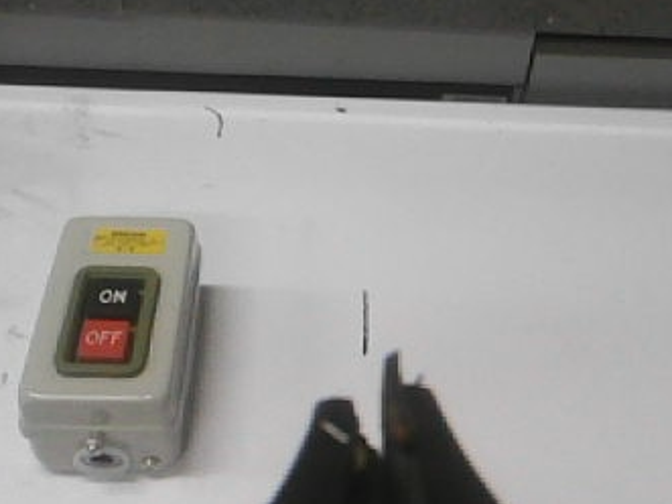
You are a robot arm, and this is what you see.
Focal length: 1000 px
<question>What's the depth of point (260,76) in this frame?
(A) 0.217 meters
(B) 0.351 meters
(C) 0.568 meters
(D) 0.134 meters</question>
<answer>(C)</answer>
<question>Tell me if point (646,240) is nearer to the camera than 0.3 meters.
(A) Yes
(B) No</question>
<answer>(B)</answer>
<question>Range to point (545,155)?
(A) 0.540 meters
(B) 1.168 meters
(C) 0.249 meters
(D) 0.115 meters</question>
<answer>(A)</answer>
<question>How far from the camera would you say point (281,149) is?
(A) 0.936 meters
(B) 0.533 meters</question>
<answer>(B)</answer>
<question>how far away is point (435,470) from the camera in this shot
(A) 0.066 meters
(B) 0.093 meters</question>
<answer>(B)</answer>
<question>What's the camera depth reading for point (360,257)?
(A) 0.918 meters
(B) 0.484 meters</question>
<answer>(B)</answer>
